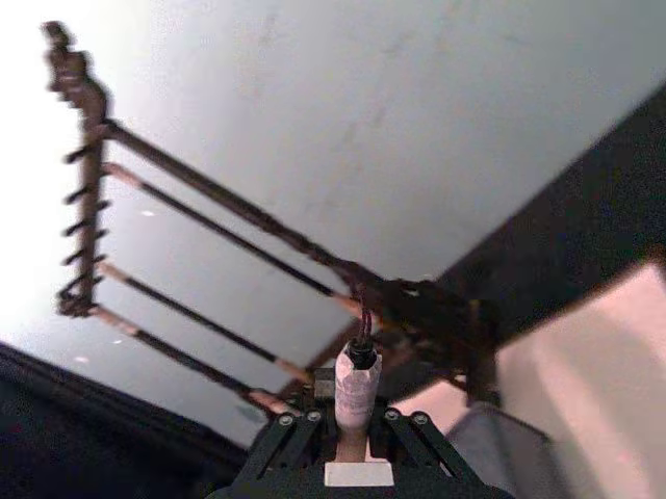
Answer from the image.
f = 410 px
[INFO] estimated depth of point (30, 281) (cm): 76.9
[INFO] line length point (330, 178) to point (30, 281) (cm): 66.9
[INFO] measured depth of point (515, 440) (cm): 21.4
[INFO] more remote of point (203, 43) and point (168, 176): point (168, 176)
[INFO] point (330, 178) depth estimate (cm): 44.4
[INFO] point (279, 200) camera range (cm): 48.2
